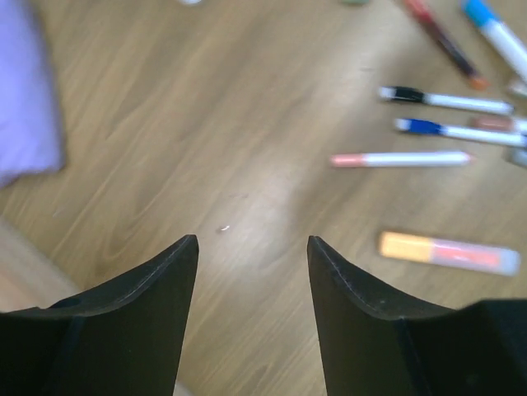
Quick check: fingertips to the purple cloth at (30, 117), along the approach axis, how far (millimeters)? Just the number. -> 202
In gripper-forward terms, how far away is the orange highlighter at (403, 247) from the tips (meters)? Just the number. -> 0.07
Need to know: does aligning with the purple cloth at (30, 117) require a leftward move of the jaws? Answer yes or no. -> yes
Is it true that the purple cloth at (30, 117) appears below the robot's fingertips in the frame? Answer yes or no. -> no
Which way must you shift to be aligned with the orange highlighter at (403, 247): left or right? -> right
